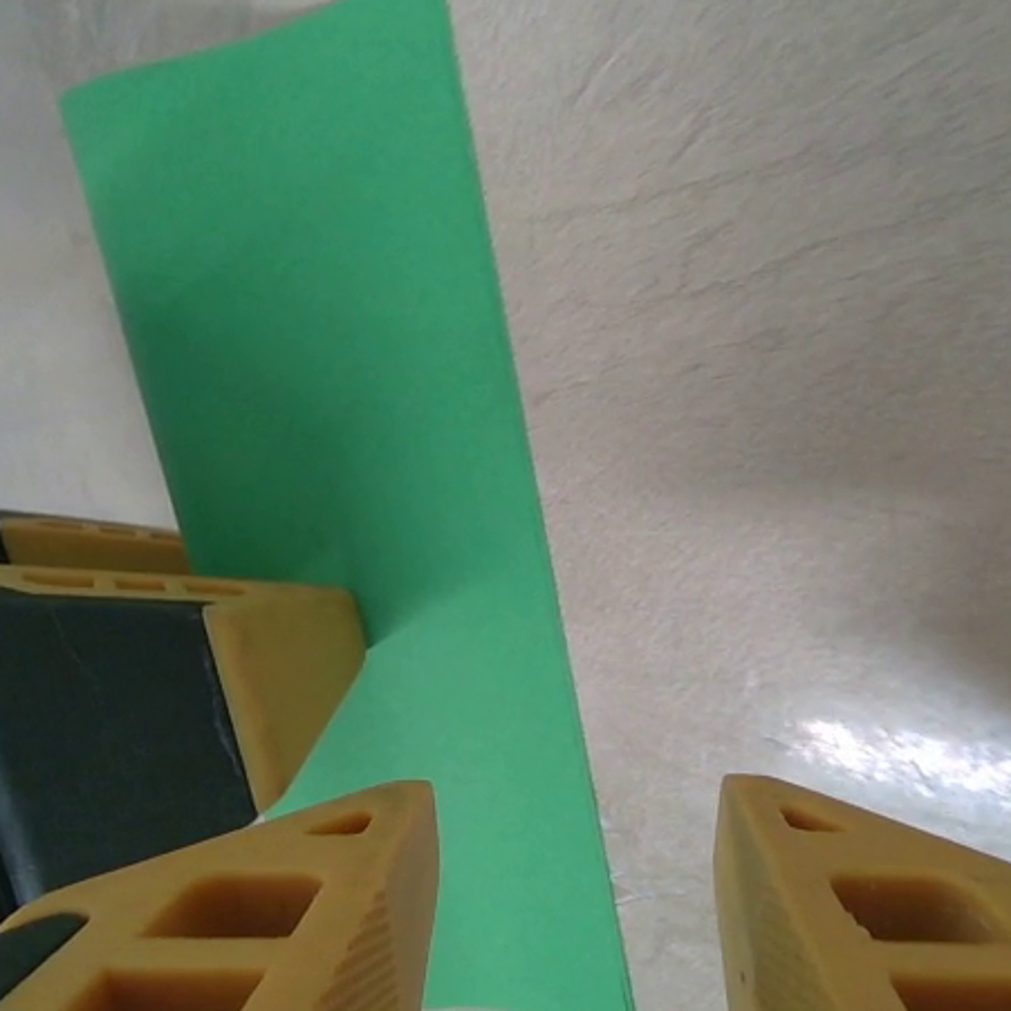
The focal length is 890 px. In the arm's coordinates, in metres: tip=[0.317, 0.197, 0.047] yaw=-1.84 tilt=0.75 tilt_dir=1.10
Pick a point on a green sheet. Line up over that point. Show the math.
Green sheet: pixel (281, 180)
Going straight down, the gripper lands at: (765, 683)
Error right in the image: about -0.105 m
Error up in the image: about 0.066 m
Image right, in the arm's axes = (cos(yaw), sin(yaw)) = (cos(-1.84), sin(-1.84)) = (-0.266, -0.964)
Image up, in the arm's axes = (-sin(yaw), cos(yaw)) = (0.964, -0.266)
Move = error right * image right + error up * image up = -0.105 * (-0.266, -0.964) + 0.066 * (0.964, -0.266) = (0.092, 0.084) m
New position = tip + move = (0.317, 0.197) + (0.092, 0.084) = (0.409, 0.281) m
Length of the move = sqrt(0.092^2 + 0.084^2) = 0.125 m
Already lined up (within 0.02 m)? 0.125 >= 0.02, so no
